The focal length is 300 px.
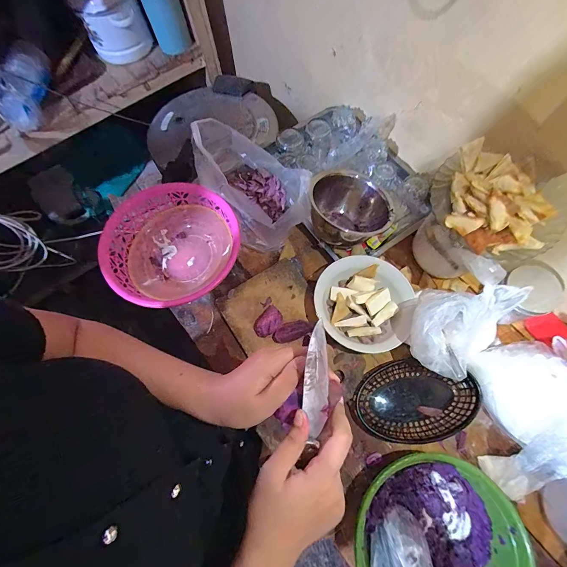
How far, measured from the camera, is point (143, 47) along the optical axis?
2.993 feet

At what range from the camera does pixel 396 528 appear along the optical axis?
17.43 inches

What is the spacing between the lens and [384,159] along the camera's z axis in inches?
25.62

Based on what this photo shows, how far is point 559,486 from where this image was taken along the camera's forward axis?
466mm

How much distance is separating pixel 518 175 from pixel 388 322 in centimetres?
30.6

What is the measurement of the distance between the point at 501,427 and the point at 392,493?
223 millimetres

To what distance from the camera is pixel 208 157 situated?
2.010 feet

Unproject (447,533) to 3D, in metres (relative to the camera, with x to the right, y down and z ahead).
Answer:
(0.256, 0.389, 0.468)

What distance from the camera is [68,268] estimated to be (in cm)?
118.9

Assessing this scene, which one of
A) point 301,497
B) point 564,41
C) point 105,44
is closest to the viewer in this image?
point 301,497

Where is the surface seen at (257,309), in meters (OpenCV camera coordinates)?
(-0.050, 0.052, 0.607)

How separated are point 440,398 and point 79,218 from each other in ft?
4.700

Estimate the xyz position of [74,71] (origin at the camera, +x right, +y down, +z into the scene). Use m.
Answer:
(-0.635, -0.644, 0.941)

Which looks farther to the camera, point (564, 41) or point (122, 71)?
point (122, 71)

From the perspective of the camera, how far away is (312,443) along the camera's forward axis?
28.7 cm

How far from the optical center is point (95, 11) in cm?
76.5

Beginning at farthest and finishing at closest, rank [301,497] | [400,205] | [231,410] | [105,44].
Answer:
[105,44]
[400,205]
[231,410]
[301,497]

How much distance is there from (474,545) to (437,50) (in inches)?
31.28

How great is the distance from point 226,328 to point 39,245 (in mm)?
857

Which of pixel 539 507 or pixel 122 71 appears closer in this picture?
pixel 539 507

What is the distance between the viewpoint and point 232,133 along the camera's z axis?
2.064 feet

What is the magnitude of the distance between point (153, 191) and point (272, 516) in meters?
0.589

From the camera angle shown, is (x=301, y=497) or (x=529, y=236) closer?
(x=301, y=497)
